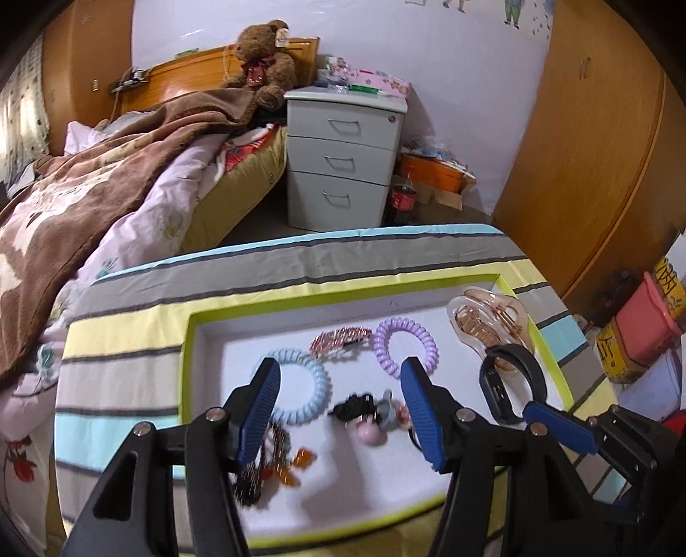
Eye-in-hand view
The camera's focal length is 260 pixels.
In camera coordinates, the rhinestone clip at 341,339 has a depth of 0.194 m.
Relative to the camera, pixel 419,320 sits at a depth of 0.218 m.
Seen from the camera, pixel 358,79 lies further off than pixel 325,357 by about 0.625 m.
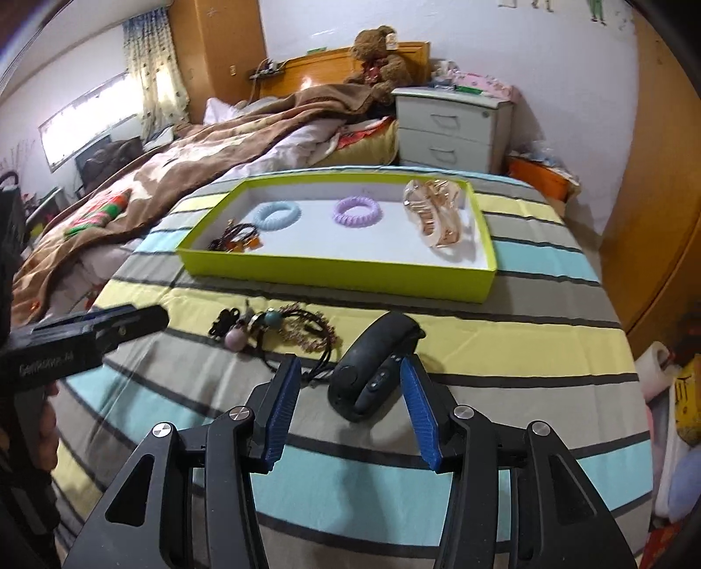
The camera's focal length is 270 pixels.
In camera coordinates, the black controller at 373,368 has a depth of 0.111 m.
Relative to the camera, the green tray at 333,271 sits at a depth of 0.192 m.
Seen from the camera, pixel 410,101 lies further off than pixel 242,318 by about 0.609 m.
